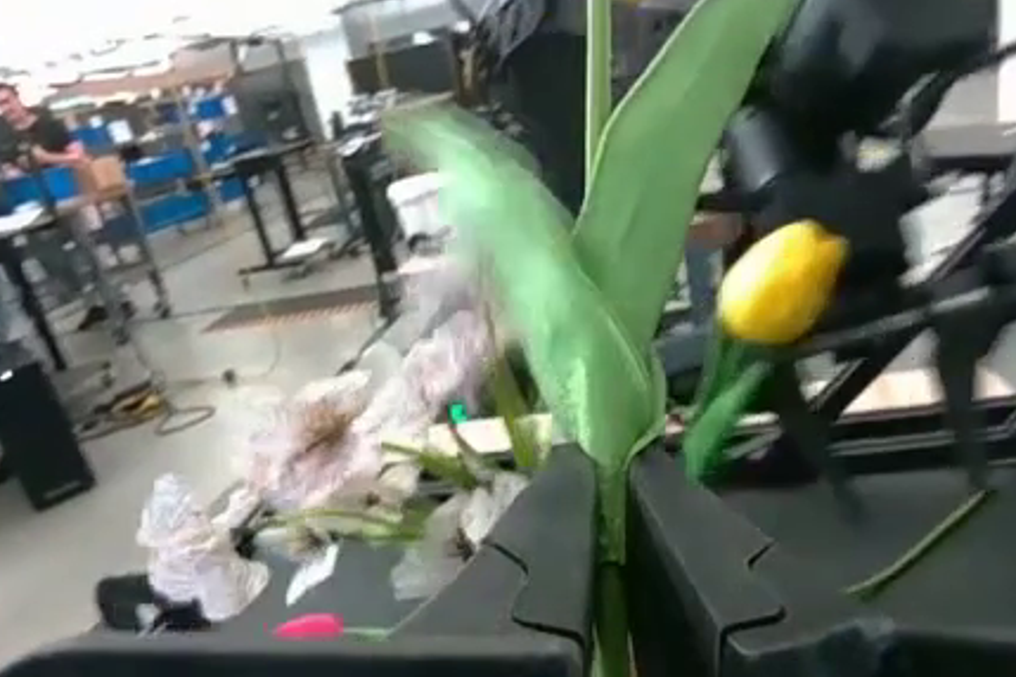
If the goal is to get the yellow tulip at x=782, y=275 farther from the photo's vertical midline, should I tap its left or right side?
left
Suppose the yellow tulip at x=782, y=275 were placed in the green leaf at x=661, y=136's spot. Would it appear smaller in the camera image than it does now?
no
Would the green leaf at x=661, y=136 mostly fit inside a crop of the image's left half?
no
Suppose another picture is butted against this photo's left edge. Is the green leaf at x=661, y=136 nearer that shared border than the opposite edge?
no
